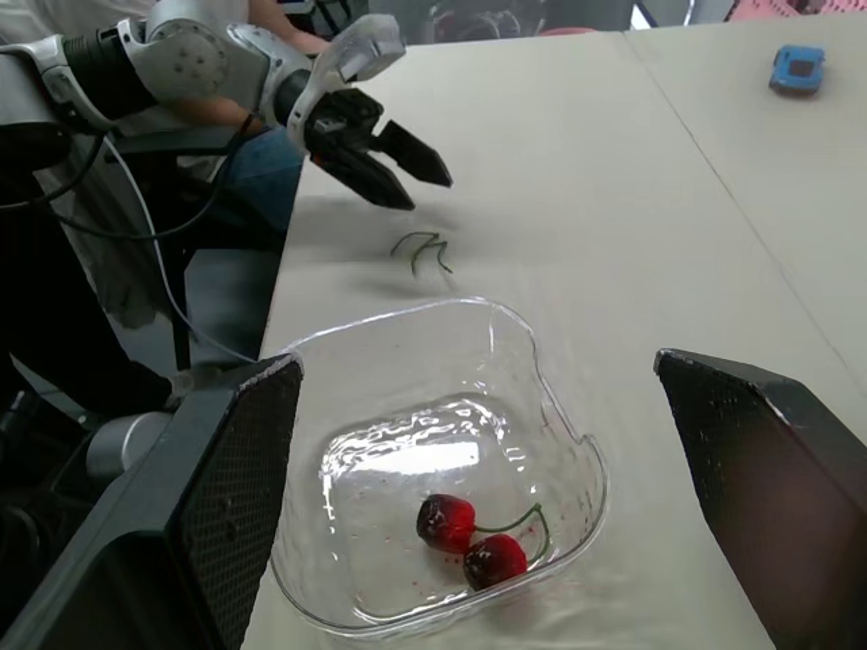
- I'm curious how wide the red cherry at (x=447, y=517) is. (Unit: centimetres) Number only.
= 2.9
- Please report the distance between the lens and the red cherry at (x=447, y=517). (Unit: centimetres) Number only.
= 26.9
